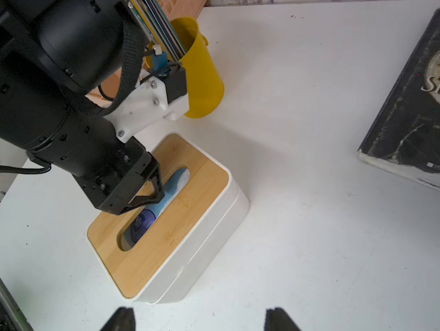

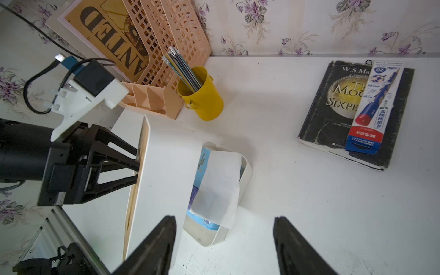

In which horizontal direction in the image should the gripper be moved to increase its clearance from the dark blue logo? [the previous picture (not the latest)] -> right
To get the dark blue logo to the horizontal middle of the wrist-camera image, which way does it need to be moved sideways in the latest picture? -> left
